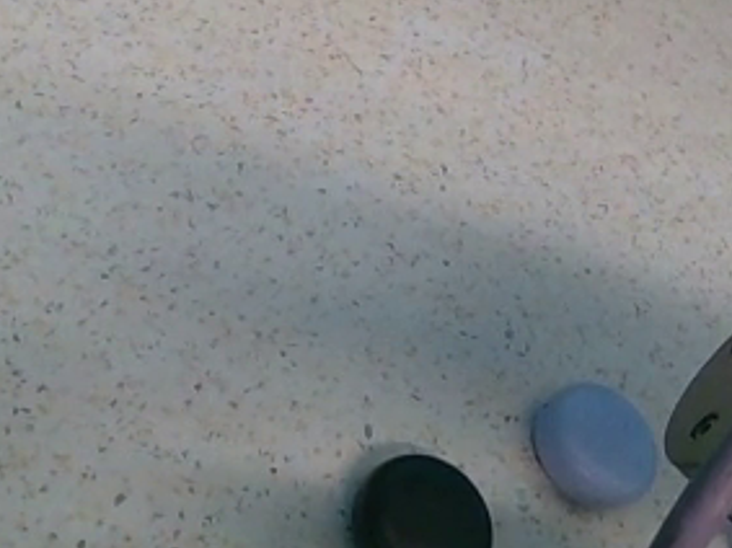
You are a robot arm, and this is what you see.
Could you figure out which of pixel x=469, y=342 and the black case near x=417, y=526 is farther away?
Pixel x=469, y=342 is more distant.

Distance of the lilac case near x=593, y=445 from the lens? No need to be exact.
The depth is 0.38 m.

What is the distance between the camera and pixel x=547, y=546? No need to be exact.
Roughly 0.37 m.

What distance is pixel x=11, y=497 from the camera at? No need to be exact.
Roughly 0.30 m from the viewpoint.

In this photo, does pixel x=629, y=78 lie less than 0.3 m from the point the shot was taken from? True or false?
false

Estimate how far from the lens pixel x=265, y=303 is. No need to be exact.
It's roughly 0.38 m from the lens.

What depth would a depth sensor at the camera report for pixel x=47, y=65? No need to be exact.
Close to 0.39 m.

